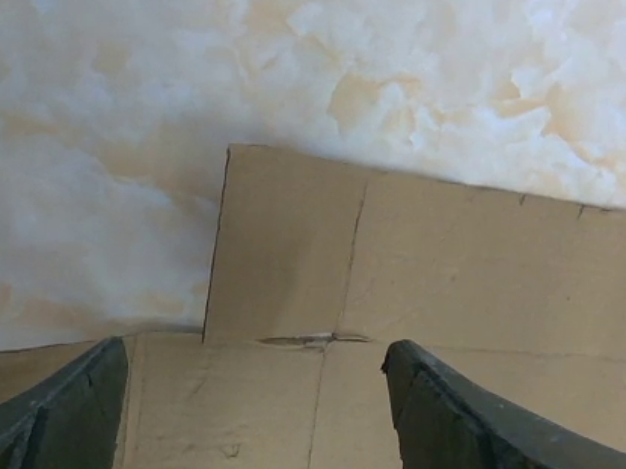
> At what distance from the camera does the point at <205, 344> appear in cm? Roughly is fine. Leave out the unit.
19
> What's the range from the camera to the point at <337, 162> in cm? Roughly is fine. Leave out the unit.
20
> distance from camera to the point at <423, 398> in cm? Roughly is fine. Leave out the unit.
12
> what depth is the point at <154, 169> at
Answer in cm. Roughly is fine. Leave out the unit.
18
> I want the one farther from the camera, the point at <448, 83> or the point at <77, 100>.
point at <448, 83>
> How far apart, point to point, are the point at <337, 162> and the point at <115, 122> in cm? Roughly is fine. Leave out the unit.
7
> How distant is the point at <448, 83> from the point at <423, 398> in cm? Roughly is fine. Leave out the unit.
13
